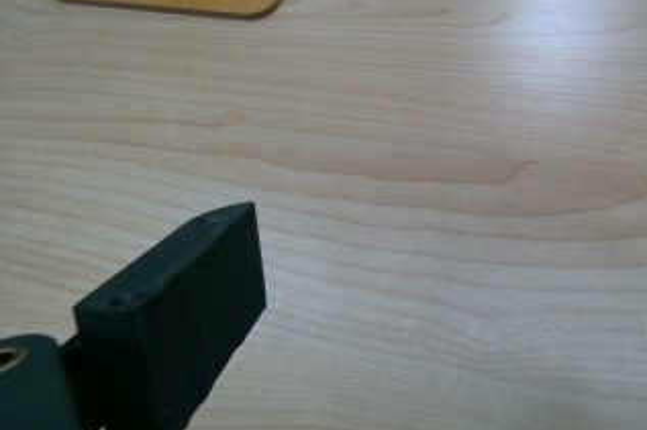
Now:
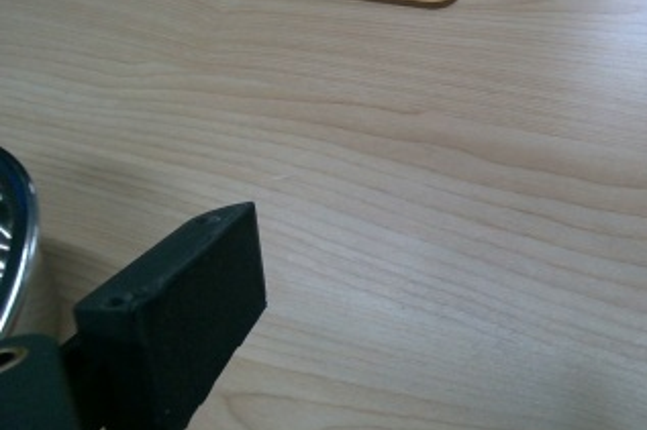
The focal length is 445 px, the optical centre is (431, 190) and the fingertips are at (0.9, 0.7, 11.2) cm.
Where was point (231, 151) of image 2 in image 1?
[20, 179]
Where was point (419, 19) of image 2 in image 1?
[235, 31]
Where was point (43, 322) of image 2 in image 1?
out of view
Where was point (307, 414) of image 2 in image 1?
out of view
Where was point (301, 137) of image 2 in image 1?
[98, 159]
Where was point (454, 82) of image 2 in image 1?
[262, 92]
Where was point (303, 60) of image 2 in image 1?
[110, 78]
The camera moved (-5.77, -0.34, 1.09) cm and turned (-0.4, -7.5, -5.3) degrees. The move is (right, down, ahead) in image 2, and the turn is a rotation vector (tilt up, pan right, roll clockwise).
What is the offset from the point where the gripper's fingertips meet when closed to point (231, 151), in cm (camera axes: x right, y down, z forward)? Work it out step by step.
In image 1: (20, 179)
Lens distortion: small
Corrected for the turn = (20, 179) rotated by (0.4, 7.5, 5.3) degrees = (119, 146)
Shift in x = 119 - 231 = -112 px
Pixels from centre = 119 - 431 = -312 px
Depth = (focal length * move right - pixels from centre * move ahead) / shift = (445 * (-5.77) - (-312) * 1.09) / (-112) = (-2567.65 - (-340.08)) / (-112) = -2227.57 / (-112) = 19.9 cm
Right of the camera = (x - centre x) * depth / focal length = (231 - 431) * 19.9 / 445 = -8.9 cm
Down from the camera = (y - centre y) * depth / focal length = (151 - 190) * 19.9 / 445 = -1.7 cm
Offset = (right, down, depth) - fingertips = (-8.9, -1.7, 19.9) - (0.9, 0.7, 11.2) = (-9.8, -2.4, 8.7) cm
Would closing now pinch that exact spot? no
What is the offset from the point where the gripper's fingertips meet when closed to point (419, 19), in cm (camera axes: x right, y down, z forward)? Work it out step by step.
In image 1: (235, 31)
Lens distortion: small
Corrected for the turn = (235, 31) rotated by (0.4, 7.5, 5.3) degrees = (315, 21)
Shift in x = 315 - 419 = -104 px
Pixels from centre = 315 - 431 = -116 px
Depth = (focal length * move right - pixels from centre * move ahead) / shift = (445 * (-5.77) - (-116) * 1.09) / (-104) = (-2567.65 - (-126.44)) / (-104) = -2441.21 / (-104) = 23.5 cm
Right of the camera = (x - centre x) * depth / focal length = (419 - 431) * 23.5 / 445 = -0.6 cm
Down from the camera = (y - centre y) * depth / focal length = (19 - 190) * 23.5 / 445 = -9.0 cm
Offset = (right, down, depth) - fingertips = (-0.6, -9.0, 23.5) - (0.9, 0.7, 11.2) = (-1.5, -9.7, 12.3) cm
Would closing now pinch that exact spot? no
